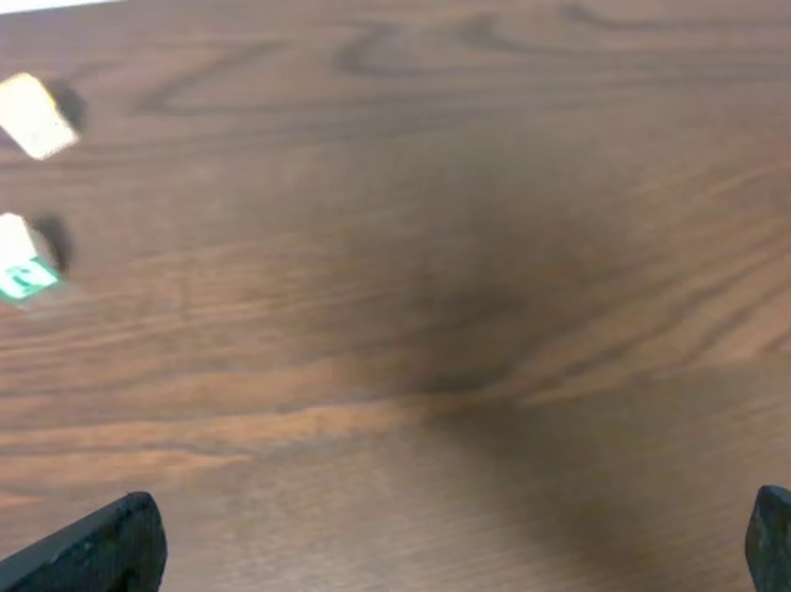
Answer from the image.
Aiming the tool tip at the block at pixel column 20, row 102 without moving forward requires 250 mm left and 47 mm up.
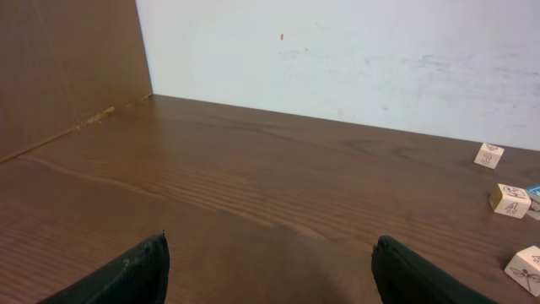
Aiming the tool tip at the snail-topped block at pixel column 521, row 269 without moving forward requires 247 mm right and 149 mm down.
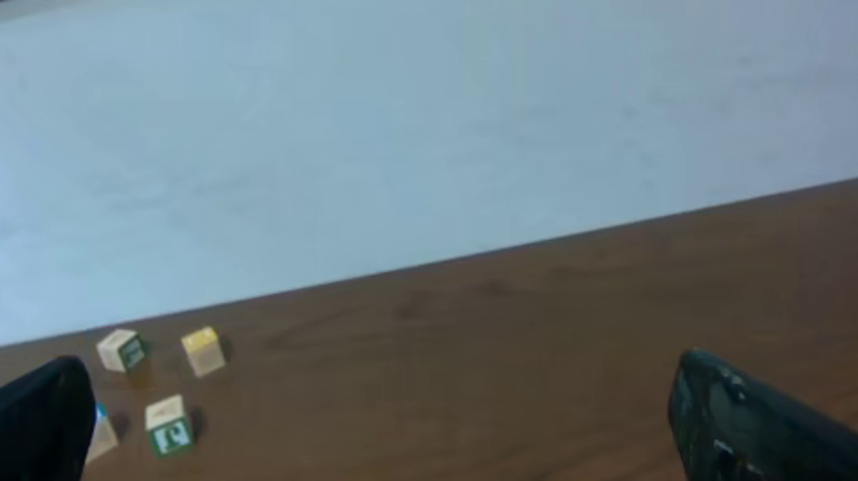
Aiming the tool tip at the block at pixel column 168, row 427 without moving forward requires 161 mm left and 291 mm down.
